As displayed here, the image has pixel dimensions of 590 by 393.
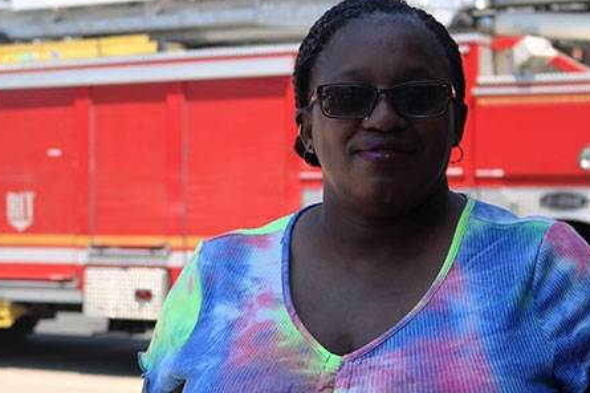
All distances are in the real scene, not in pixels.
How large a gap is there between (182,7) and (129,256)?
241 cm

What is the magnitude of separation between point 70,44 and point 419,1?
289cm

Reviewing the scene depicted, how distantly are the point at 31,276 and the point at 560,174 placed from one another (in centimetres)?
434

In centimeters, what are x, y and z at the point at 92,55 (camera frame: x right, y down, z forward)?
(-164, -114, 1083)

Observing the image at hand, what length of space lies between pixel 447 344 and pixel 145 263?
27.5ft

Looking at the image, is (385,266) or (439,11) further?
(439,11)

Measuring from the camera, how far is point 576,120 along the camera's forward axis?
8616 mm

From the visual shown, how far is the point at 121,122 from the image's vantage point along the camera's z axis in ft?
33.5

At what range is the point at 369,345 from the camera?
179 cm

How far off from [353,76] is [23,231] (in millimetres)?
9012

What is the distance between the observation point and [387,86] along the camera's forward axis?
192 centimetres

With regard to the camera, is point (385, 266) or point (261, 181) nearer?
point (385, 266)

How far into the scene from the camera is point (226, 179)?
385 inches

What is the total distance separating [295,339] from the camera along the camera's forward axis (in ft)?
5.97

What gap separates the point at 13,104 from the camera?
35.2 ft

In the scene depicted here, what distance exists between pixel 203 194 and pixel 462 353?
8161mm

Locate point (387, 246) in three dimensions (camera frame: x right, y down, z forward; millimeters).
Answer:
(133, 71, 1906)

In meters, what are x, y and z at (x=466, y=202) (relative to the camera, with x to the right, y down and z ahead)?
(0.25, 0.01, 1.97)

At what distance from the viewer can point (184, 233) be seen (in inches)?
390

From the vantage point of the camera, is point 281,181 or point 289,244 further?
point 281,181

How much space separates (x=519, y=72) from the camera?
891 centimetres
